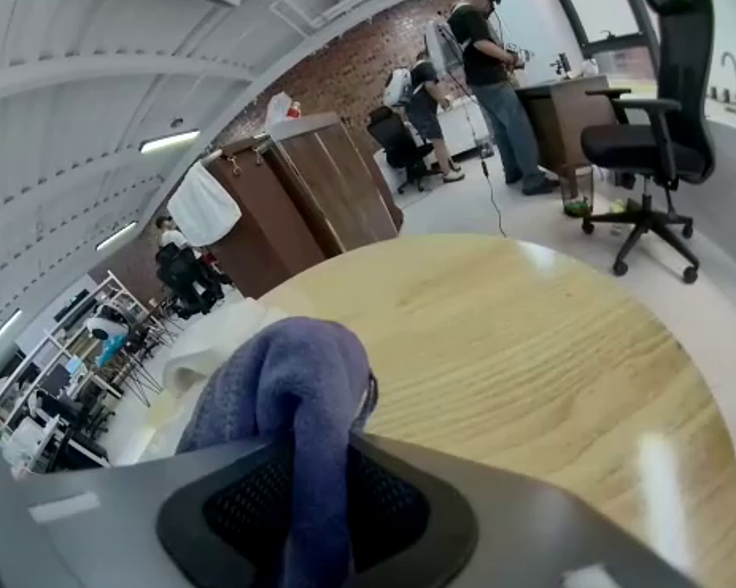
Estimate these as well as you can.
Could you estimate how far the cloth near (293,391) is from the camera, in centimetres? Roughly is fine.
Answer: 9 cm
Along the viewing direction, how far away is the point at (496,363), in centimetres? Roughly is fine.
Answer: 13 cm
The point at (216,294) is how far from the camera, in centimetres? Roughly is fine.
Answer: 247 cm
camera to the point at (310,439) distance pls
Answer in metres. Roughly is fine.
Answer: 0.09 m
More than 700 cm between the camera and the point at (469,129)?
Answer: No
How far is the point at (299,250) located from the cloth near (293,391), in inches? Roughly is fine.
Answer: 34 in
